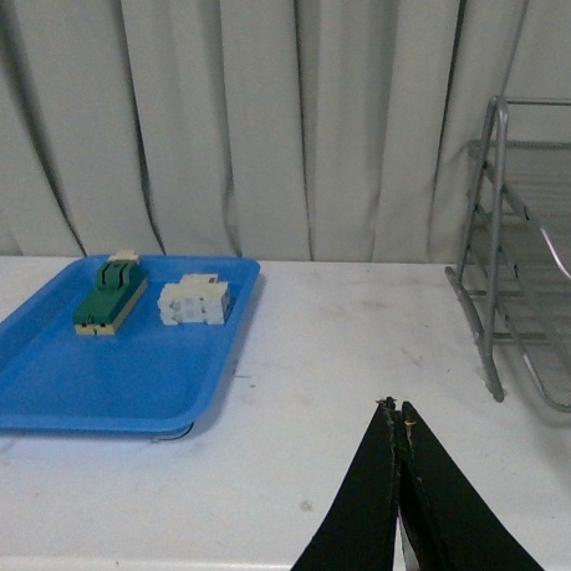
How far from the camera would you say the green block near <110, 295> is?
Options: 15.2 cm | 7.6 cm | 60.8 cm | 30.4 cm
60.8 cm
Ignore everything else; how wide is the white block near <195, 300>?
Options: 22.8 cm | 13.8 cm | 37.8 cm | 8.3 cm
8.3 cm
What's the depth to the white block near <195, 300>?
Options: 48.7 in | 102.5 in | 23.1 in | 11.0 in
23.1 in
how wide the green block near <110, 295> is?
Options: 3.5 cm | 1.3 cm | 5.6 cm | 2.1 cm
5.6 cm
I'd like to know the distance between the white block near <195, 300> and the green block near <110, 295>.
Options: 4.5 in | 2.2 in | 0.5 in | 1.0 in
4.5 in
